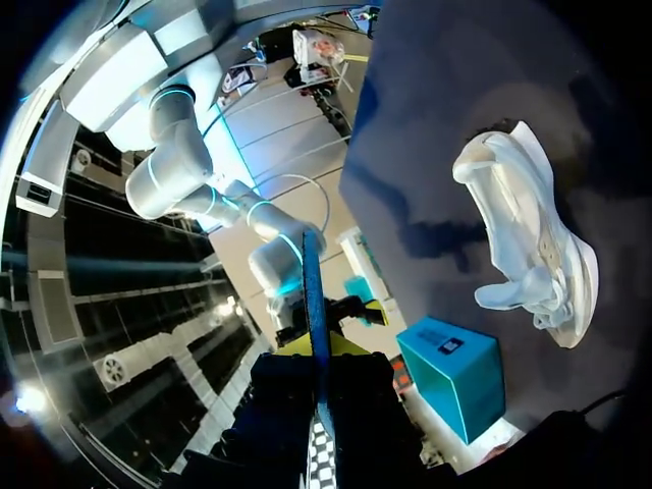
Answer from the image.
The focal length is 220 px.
Prompt: Please compute the straight-line distance between pixel (311, 70) and pixel (466, 121). (Unit: metres)
Response: roughly 2.362 m

Prompt: Pixel (466, 121) is how far from the camera, in metres?
Response: roughly 0.217 m

Prompt: Estimate the extra distance from the camera to pixel (266, 130) compared with pixel (464, 277). (Unit: metres)
Response: roughly 1.792 m

Prompt: closer to camera: pixel (311, 70) or pixel (445, 379)?
Response: pixel (445, 379)

Prompt: Tell me the distance from the viewpoint to pixel (194, 111). (Unit: metres)
Response: roughly 0.354 m

Prompt: I want to know how far pixel (225, 89) is from the camera. (Unit: metres)
Response: roughly 1.992 m

